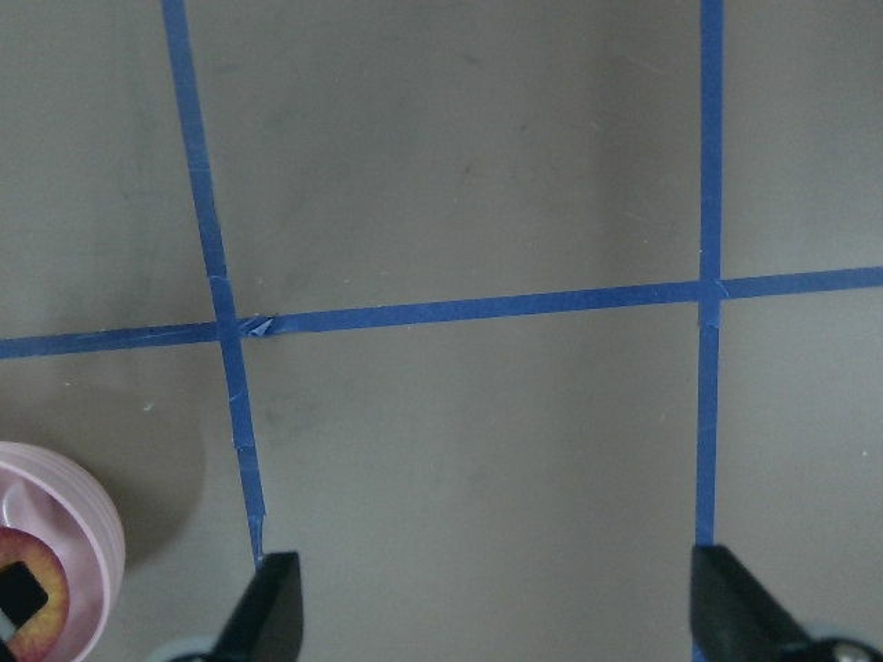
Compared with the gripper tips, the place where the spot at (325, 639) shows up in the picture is lower.
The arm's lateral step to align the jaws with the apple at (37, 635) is 185 mm to the left.
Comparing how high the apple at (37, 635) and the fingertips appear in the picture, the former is lower.
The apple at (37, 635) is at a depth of 269 mm.
